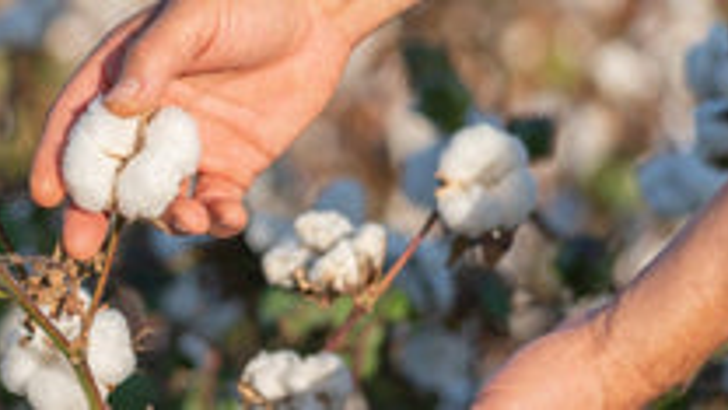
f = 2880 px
How wide does the hand have to open to take the cotton boll at column 96, row 155? Report lengths in meters. -> Around 0.05 m, I'd say.
For this image, determine the depth of the cotton boll at column 96, row 155. Report lengths in meters. -> I'd estimate 1.31 m.
